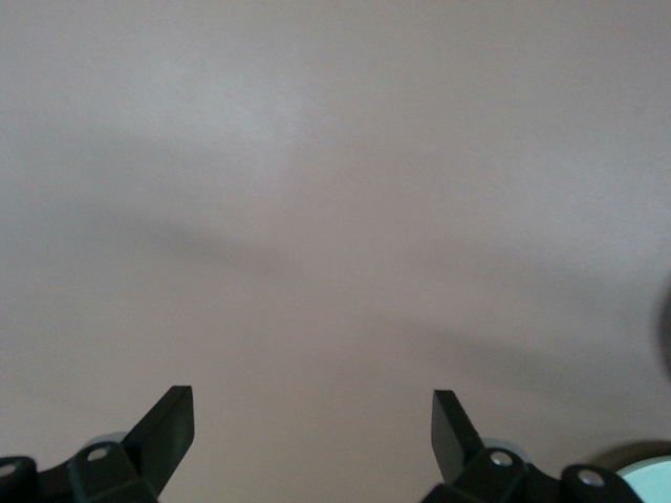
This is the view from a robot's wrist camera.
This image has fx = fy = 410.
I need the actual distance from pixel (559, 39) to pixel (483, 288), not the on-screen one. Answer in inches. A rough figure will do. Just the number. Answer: 9
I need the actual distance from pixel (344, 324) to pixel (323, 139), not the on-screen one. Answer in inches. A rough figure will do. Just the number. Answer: 7
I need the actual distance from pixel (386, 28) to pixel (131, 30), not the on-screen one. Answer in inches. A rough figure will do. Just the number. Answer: 10
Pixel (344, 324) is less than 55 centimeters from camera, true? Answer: Yes
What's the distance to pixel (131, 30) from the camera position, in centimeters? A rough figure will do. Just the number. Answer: 39
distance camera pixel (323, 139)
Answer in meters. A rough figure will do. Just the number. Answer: 0.39
